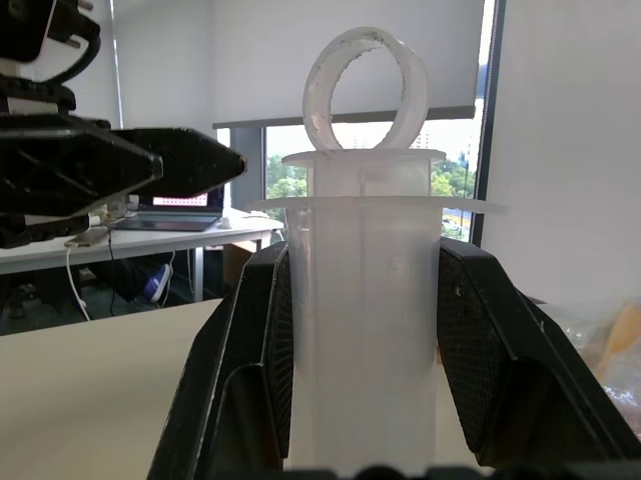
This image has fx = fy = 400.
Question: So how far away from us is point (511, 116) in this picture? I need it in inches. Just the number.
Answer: 32.2

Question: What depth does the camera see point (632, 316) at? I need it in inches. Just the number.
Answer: 16.7

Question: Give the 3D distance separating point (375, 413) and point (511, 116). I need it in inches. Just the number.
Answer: 34.6

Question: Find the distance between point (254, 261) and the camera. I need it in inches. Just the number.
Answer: 3.4

